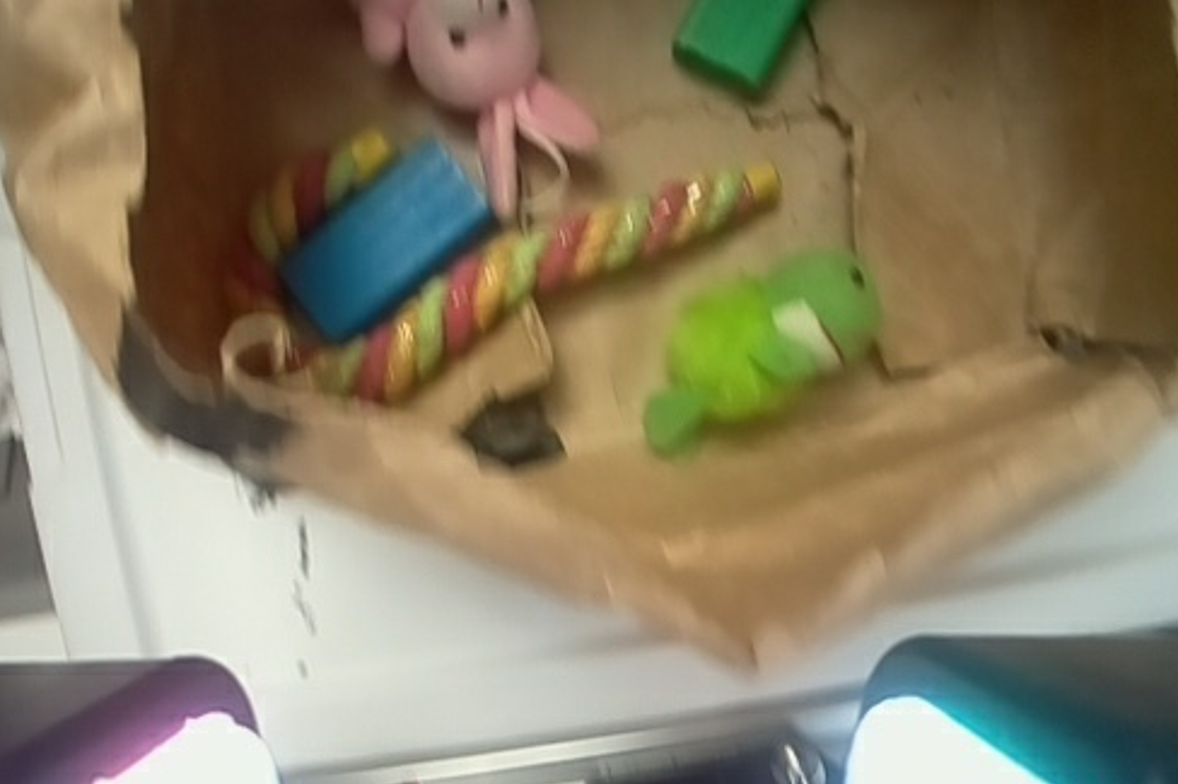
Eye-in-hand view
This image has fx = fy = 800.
Quick one: in the image, is the green plush bird right of the blue block at (385, 237) or left of it? Answer: right
From what you can see, is the green plush bird narrow enough to fit between fingers opened to 2 centimetres? Reply YES or NO. Answer: NO
